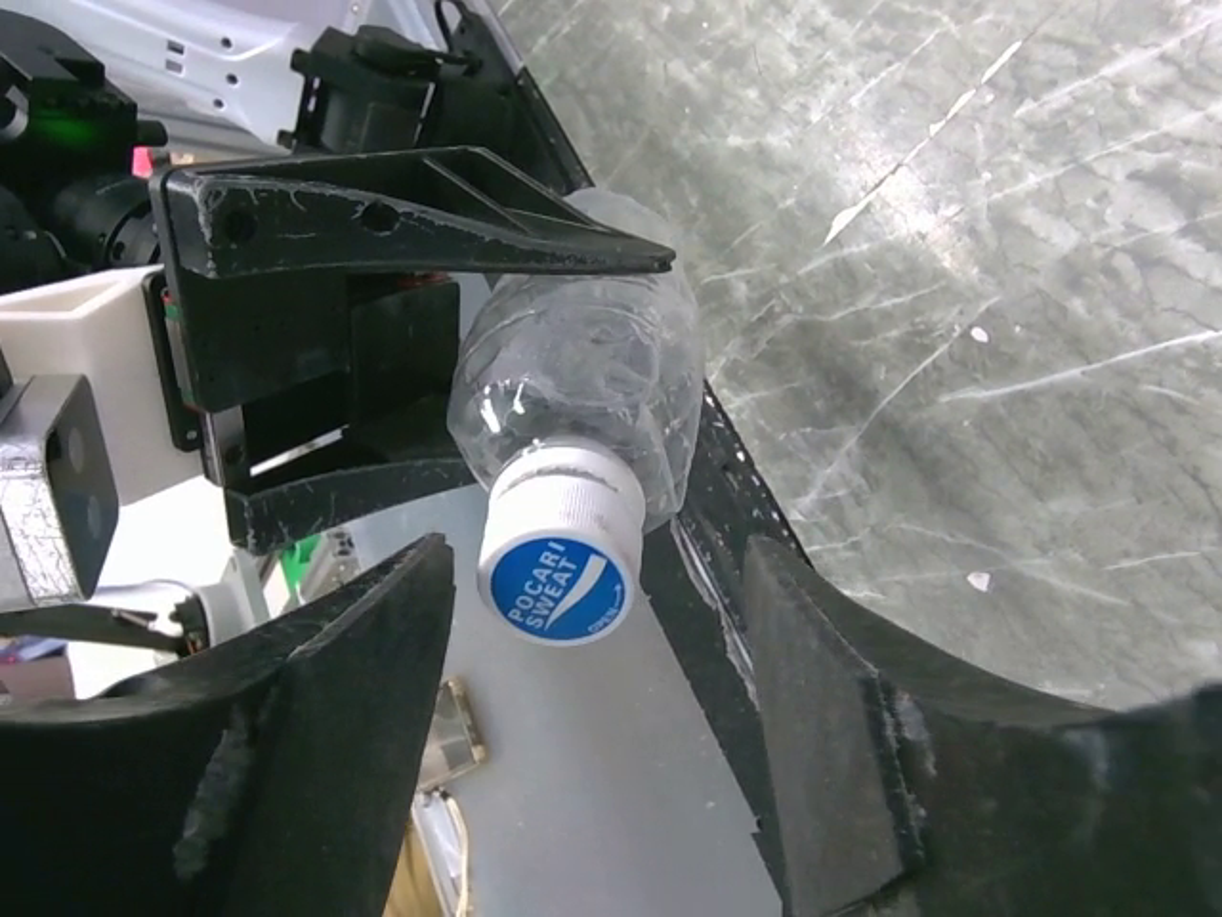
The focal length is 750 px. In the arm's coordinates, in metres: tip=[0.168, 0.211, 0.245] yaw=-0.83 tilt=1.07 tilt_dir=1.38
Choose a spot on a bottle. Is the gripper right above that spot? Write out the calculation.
Bottle: at (575, 400)
Spot straight below the gripper: (598, 548)
Gap right in the image ≈ -0.020 m
Gap up in the image ≈ 0.029 m
Image right, in the arm's axes = (cos(yaw), sin(yaw)) = (cos(-0.83), sin(-0.83)) = (0.675, -0.738)
Image up, in the arm's axes = (-sin(yaw), cos(yaw)) = (0.738, 0.675)
Move = gap right · image right + gap up · image up = -0.020 · (0.675, -0.738) + 0.029 · (0.738, 0.675) = (0.008, 0.034) m
Target = tip + move = (0.168, 0.211) + (0.008, 0.034) = (0.176, 0.245) m
Distance to move = √(0.008² + 0.034²) = 0.035 m
Lined up (within 0.02 m)? 0.035 ≥ 0.02, so no
